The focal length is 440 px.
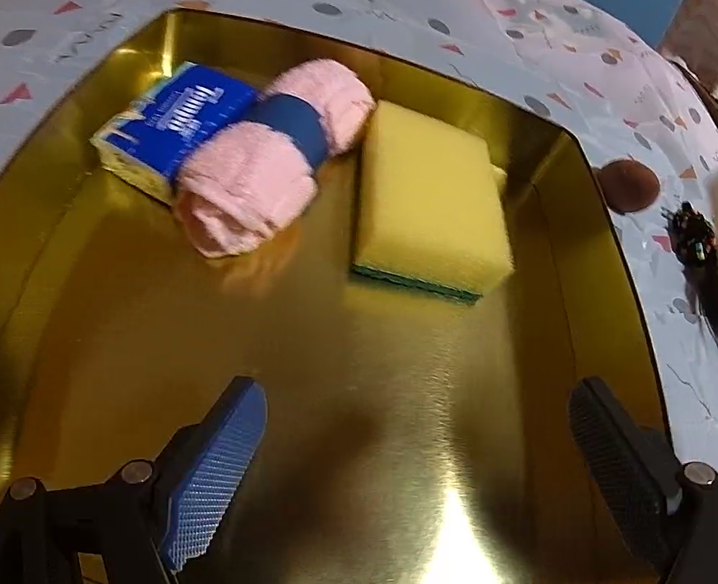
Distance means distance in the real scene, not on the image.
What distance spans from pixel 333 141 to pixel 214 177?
0.072m

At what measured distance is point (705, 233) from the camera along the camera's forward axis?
0.323 meters

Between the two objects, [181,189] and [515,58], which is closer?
[181,189]

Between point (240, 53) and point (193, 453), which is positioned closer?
point (193, 453)

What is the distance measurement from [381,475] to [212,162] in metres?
0.141

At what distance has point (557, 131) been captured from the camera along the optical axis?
257 millimetres

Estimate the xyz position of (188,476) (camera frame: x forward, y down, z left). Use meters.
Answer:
(0.078, 0.036, 0.034)

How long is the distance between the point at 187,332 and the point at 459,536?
137 millimetres

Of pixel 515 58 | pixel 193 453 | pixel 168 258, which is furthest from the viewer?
pixel 515 58

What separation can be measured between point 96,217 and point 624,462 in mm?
222

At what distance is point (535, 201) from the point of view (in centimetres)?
28.3

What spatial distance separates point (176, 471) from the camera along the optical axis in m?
0.078

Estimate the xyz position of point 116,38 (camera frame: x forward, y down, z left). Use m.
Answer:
(0.254, -0.180, 0.189)

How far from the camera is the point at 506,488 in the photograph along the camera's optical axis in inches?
6.85

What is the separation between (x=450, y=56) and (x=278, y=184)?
300mm

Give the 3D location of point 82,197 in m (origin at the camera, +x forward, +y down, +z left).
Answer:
(0.186, -0.043, 0.139)

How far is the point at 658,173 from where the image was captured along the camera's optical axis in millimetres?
425

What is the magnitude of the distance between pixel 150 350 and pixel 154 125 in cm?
10.2

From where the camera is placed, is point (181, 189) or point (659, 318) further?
point (659, 318)

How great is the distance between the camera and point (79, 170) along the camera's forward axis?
0.184m

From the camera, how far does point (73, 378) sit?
0.146 m

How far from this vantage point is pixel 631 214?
1.111 feet

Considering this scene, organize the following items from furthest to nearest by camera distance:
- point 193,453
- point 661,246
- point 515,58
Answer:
1. point 515,58
2. point 661,246
3. point 193,453
